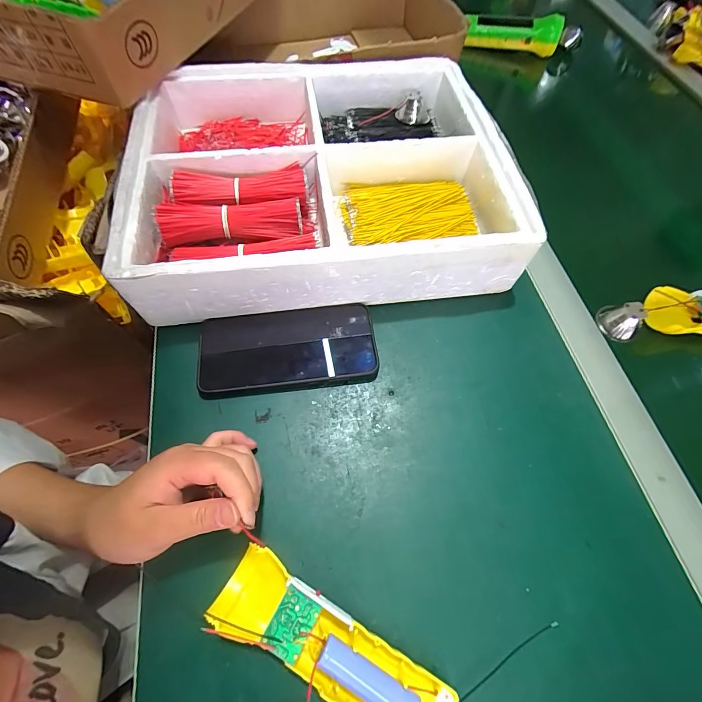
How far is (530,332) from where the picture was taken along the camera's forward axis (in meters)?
0.371

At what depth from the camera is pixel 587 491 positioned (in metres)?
0.297

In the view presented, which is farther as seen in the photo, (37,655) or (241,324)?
(241,324)

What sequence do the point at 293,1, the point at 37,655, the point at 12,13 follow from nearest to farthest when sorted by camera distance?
the point at 37,655 → the point at 12,13 → the point at 293,1

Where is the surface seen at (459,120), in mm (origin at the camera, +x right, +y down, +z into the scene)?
(128, -271, 420)

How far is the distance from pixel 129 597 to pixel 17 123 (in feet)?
1.842

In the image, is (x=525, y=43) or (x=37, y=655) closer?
(x=37, y=655)

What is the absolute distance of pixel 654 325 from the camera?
1.184 ft

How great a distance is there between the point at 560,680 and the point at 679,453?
2.232 feet

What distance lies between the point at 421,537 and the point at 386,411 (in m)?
0.104

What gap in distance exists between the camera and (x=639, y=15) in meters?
0.818

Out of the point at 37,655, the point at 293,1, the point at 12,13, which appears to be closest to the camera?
the point at 37,655

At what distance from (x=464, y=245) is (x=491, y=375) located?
126mm

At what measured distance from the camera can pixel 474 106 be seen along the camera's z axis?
1.325 ft

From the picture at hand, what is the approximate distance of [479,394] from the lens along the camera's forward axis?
1.109 ft

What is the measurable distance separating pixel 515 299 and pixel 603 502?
0.204 m

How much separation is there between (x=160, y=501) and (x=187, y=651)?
11.0cm

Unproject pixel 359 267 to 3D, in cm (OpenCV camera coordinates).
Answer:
(0.7, -7.4, 31.6)

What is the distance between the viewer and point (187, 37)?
1.593ft

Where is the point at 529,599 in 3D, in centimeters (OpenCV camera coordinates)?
(13.0, 18.2, 26.2)

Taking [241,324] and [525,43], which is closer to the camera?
[241,324]

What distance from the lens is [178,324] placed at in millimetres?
354

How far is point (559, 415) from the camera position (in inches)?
13.05
